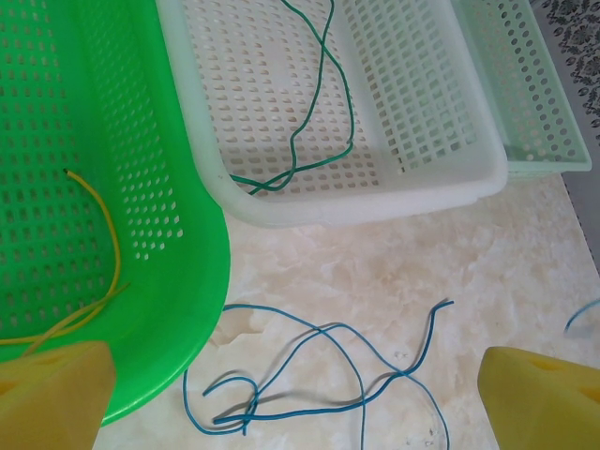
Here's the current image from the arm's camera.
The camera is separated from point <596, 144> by 61.0 centimeters.
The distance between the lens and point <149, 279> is 20.7 centimeters.
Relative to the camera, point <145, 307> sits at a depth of 19.1 centimeters.
